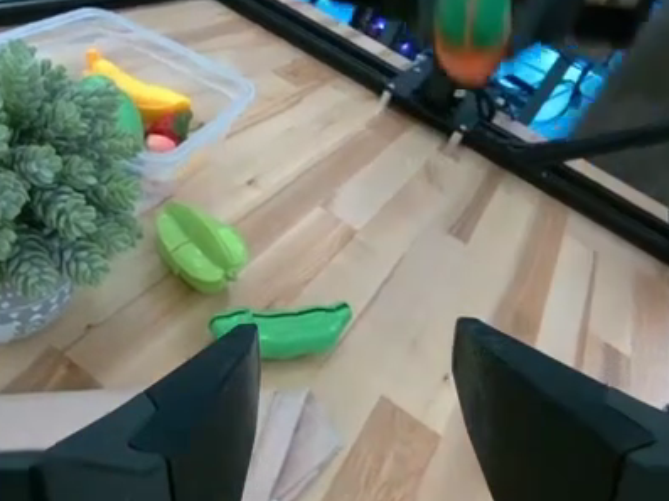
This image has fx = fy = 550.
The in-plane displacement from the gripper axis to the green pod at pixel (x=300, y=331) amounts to 1.3 centimeters to the left and 11.1 centimeters down.
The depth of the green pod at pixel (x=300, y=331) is 34.5 centimeters.
